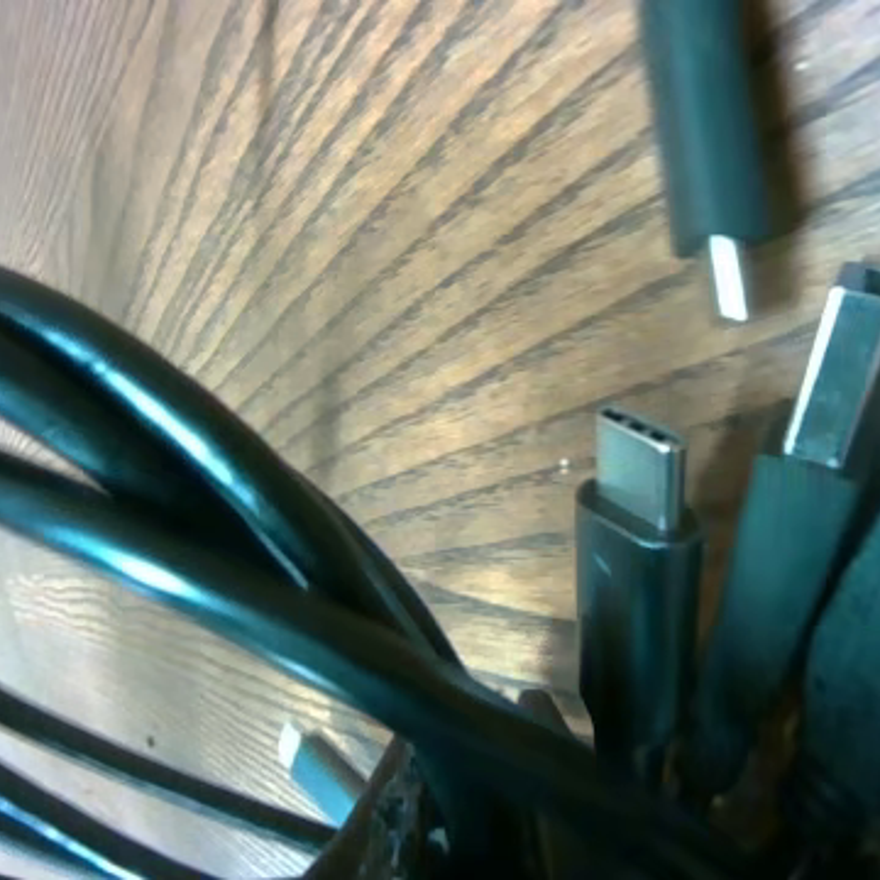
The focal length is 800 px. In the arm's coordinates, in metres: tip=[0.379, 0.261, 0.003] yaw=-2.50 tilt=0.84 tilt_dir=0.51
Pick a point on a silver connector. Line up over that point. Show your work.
Silver connector: at (864, 304)
Where the gripper would land: (587, 677)
Gap right in the image: about 0.031 m
Gap up in the image: about 0.054 m
Image right, in the arm's axes = (cos(yaw), sin(yaw)) = (cos(-2.50), sin(-2.50)) = (-0.801, -0.598)
Image up, in the arm's axes = (-sin(yaw), cos(yaw)) = (0.598, -0.801)
Move = gap right * image right + gap up * image up = 0.031 * (-0.801, -0.598) + 0.054 * (0.598, -0.801) = (0.007, -0.062) m
New position = tip + move = (0.379, 0.261) + (0.007, -0.062) = (0.386, 0.199) m
Distance to move = sqrt(0.007^2 + (-0.062)^2) = 0.062 m
Already lined up (within 0.02 m)? 0.062 >= 0.02, so no
